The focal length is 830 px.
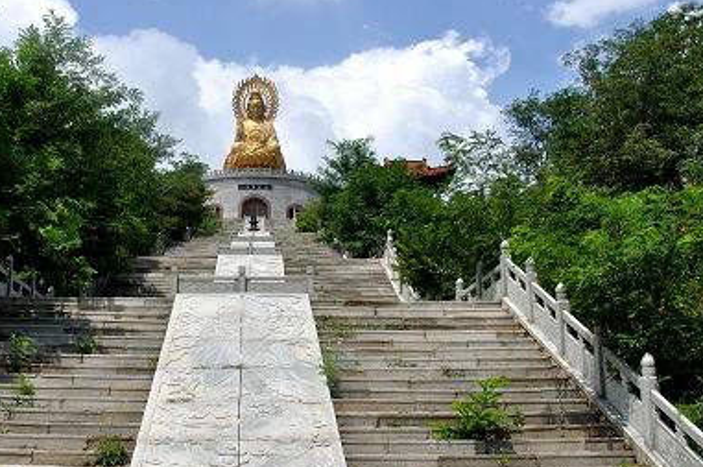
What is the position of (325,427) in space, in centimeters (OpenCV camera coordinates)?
(-31, 225, 966)

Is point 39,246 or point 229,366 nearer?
point 229,366

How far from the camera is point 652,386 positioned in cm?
999

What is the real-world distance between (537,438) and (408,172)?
21186 millimetres

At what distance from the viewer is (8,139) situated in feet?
45.3

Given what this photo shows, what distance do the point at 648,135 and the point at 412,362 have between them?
58.1ft

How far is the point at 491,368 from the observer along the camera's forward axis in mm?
12472

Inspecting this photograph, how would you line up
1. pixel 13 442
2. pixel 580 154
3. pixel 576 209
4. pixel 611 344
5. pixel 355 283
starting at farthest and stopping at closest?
pixel 580 154
pixel 355 283
pixel 576 209
pixel 611 344
pixel 13 442

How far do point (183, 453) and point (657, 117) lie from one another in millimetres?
22829

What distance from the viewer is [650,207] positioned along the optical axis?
1170 cm

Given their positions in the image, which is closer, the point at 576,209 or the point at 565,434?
the point at 565,434

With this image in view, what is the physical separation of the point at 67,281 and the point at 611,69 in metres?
20.5

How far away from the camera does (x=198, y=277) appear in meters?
15.2

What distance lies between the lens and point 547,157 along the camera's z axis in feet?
110

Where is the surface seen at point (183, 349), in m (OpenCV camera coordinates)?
(-2.43, 1.68, 11.86)

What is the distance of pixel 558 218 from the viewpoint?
45.9ft

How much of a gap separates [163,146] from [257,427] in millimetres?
21353

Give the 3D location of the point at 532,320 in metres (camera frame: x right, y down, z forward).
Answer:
(2.95, 1.43, 14.04)

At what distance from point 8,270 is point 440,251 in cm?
931

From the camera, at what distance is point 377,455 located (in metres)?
9.78

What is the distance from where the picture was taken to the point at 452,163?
28.5 metres

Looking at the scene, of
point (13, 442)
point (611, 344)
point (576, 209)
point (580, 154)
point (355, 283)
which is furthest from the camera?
point (580, 154)

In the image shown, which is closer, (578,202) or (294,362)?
(294,362)
